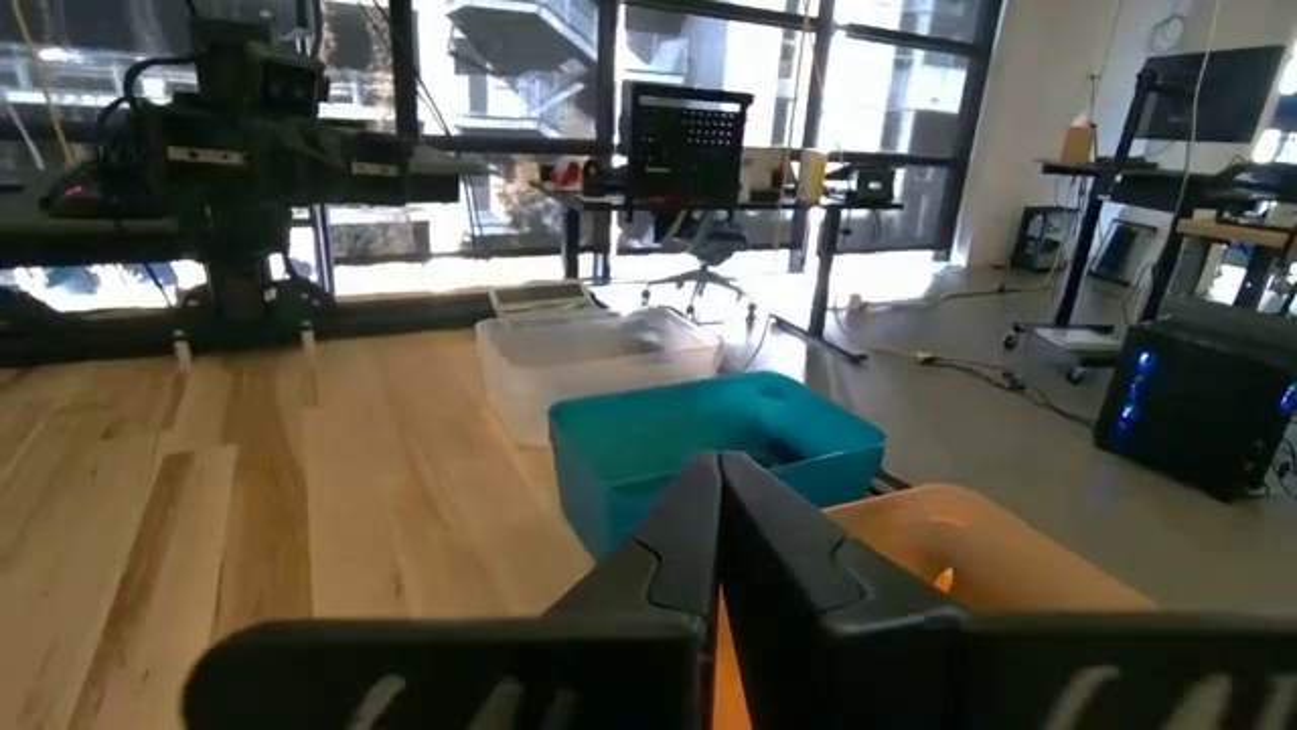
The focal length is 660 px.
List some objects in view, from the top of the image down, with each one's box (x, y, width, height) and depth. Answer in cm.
1. black computer monitor: [1137, 45, 150, 99], 271.7 cm
2. standing desk: [1003, 160, 262, 221], 294.5 cm
3. black computer tower: [1009, 207, 67, 67], 536.2 cm
4. black office chair: [642, 211, 114, 107], 385.8 cm
5. black computer tower: [1088, 221, 71, 65], 474.6 cm
6. black computer tower: [1094, 302, 203, 199], 223.4 cm
7. clear plastic bin: [476, 308, 245, 138], 60.9 cm
8. teal plastic bin: [549, 373, 337, 187], 45.1 cm
9. orange plastic bin: [713, 485, 442, 245], 33.8 cm

